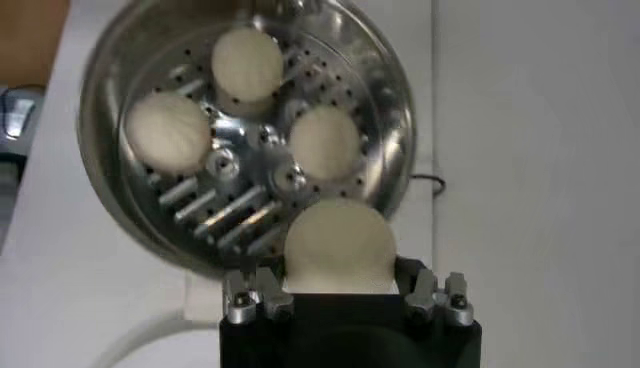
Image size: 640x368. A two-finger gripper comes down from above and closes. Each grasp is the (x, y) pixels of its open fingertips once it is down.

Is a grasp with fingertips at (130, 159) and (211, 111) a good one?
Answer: No

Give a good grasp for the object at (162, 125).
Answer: [[164, 177], [179, 92]]

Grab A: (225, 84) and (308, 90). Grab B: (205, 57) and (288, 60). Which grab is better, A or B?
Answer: B

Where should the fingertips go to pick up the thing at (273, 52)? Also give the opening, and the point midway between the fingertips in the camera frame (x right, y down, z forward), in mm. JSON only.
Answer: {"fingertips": [[204, 68], [289, 71]], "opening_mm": 90, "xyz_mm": [-83, -126, 356]}

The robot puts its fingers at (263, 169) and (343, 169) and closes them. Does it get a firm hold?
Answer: No

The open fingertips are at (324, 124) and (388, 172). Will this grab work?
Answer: No

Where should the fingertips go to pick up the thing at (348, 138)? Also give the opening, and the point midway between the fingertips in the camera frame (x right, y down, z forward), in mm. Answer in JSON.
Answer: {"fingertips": [[289, 121], [356, 169]], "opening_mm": 90, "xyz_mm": [0, -43, 356]}

